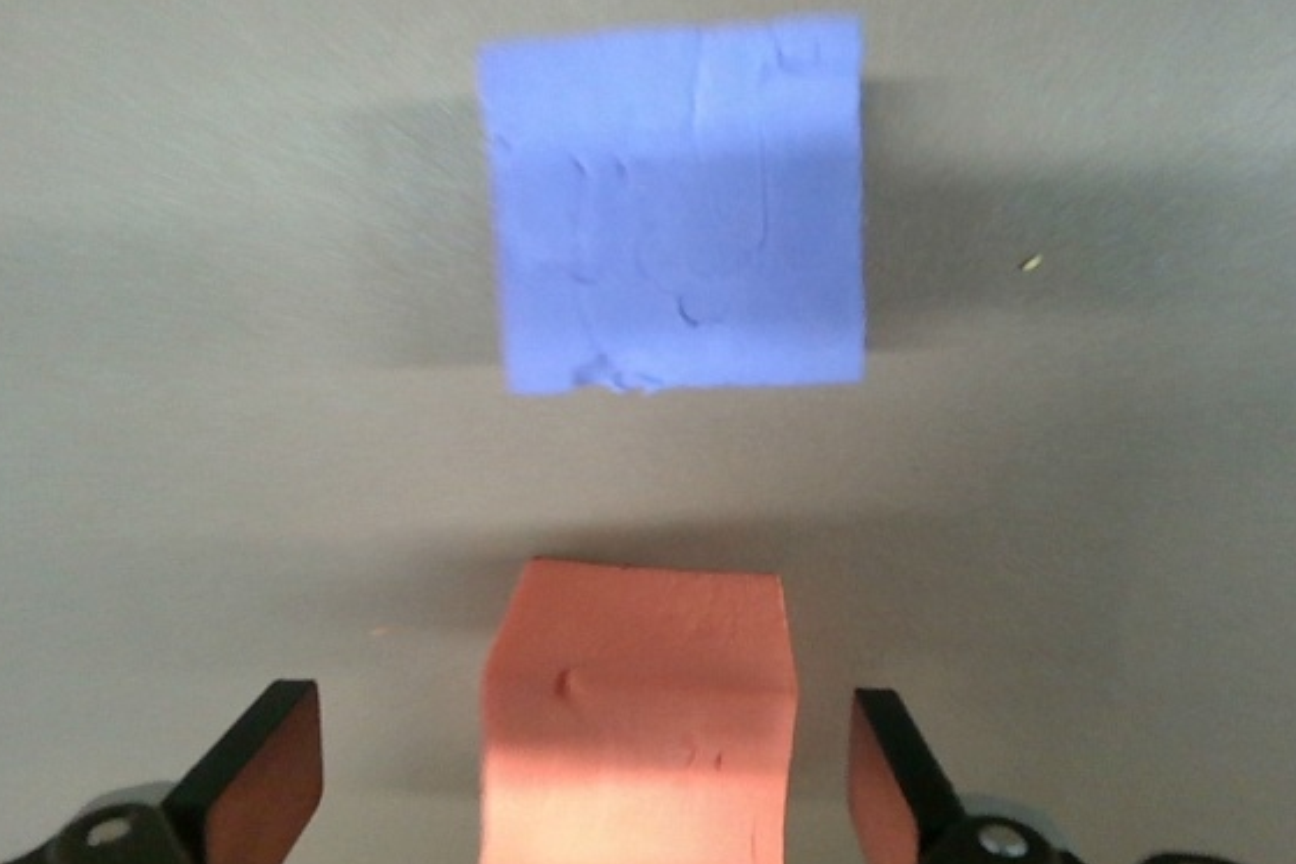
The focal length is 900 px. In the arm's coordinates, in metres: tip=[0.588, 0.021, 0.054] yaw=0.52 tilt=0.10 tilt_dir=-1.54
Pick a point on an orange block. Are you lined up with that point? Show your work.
Orange block: at (636, 763)
Going straight down, the gripper lands at: (590, 718)
Error right in the picture ~ 0.008 m
Error up in the picture ~ -0.009 m
Picture right, in the arm's axes = (cos(yaw), sin(yaw)) = (cos(0.52), sin(0.52)) = (0.868, 0.497)
Picture up, in the arm's axes = (-sin(yaw), cos(yaw)) = (-0.497, 0.868)
Move = error right * picture right + error up * picture up = 0.008 * (0.868, 0.497) + (-0.009) * (-0.497, 0.868) = (0.011, -0.004) m
Goal = tip + move = (0.588, 0.021) + (0.011, -0.004) = (0.599, 0.017) m
Length of the move = sqrt(0.011**2 + (-0.004)**2) = 0.012 m
Lined up (within 0.02 m)? 0.012 < 0.02, so yes
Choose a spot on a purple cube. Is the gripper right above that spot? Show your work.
Purple cube: at (680, 207)
Going straight down, the gripper lands at: (590, 718)
Error right in the picture ~ 0.019 m
Error up in the picture ~ 0.094 m
Picture right, in the arm's axes = (cos(yaw), sin(yaw)) = (cos(0.52), sin(0.52)) = (0.868, 0.497)
Picture up, in the arm's axes = (-sin(yaw), cos(yaw)) = (-0.497, 0.868)
Move = error right * picture right + error up * picture up = 0.019 * (0.868, 0.497) + 0.094 * (-0.497, 0.868) = (-0.030, 0.091) m
Goal = tip + move = (0.588, 0.021) + (-0.030, 0.091) = (0.558, 0.112) m
Length of the move = sqrt((-0.030)**2 + 0.091**2) = 0.096 m
Lined up (within 0.02 m)? 0.096 >= 0.02, so no
